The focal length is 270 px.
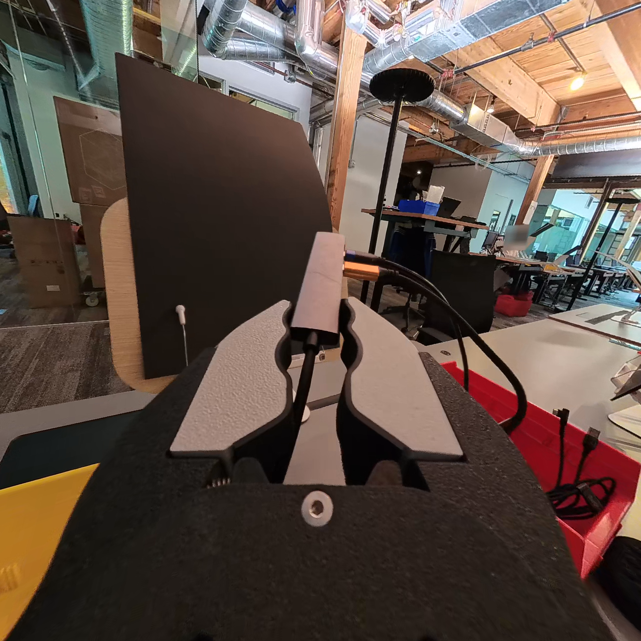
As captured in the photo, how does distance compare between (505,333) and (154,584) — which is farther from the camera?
(505,333)

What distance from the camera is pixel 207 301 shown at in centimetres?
35.1

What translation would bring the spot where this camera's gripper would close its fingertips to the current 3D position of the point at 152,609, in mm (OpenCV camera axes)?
(-23, 50, -106)

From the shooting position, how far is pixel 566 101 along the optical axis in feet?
14.88

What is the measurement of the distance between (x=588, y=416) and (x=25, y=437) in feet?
3.78

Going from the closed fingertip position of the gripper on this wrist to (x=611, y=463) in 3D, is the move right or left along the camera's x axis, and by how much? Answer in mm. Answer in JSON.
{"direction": "right", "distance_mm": 405}

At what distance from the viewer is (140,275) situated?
31.3cm

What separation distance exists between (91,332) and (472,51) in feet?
16.68

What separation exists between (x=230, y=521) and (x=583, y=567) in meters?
0.43

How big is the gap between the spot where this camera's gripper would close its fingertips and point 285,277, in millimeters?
282

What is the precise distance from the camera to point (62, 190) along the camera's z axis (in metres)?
4.04

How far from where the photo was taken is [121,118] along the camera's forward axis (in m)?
0.33

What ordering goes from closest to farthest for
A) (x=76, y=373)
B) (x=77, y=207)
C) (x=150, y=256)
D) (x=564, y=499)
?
(x=150, y=256)
(x=564, y=499)
(x=76, y=373)
(x=77, y=207)

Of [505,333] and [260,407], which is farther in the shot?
[505,333]

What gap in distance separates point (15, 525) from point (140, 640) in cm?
33.3

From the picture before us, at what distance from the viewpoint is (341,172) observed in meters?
2.91

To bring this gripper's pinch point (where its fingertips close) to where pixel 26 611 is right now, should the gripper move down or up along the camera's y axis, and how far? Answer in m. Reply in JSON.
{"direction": "down", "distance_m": 0.053}

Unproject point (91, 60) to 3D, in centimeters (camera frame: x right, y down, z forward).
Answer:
(-358.5, -407.1, 421.3)

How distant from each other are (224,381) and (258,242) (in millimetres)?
347

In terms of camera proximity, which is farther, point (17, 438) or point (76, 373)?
point (76, 373)

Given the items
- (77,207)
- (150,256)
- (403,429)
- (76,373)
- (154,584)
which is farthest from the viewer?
(77,207)

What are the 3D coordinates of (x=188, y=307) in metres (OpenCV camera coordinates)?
(-0.166, -0.017, 0.339)

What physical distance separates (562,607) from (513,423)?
32.0 centimetres

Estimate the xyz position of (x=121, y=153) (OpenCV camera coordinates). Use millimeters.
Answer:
(-1665, -1394, 2248)

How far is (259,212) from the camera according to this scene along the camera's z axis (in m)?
0.40

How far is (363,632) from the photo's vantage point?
3.7 centimetres

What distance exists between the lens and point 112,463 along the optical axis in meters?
0.06
